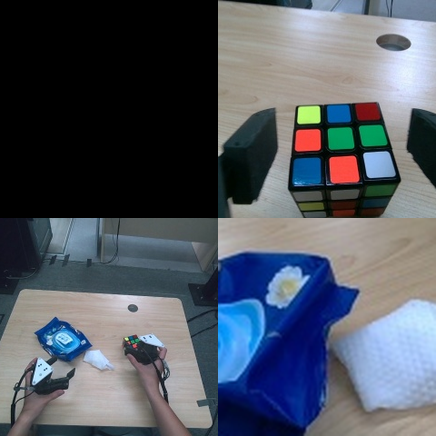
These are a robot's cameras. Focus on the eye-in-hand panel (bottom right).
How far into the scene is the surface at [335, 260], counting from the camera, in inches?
It's roughly 12.7 in from the lens.

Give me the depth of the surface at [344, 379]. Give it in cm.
It's 23.1 cm away.

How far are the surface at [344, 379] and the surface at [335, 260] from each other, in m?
Around 0.114 m.

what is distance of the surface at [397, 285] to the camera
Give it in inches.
Roughly 11.8 in.

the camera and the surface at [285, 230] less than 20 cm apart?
Nope.

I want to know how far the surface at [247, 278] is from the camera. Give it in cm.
Approximately 24.7 cm.

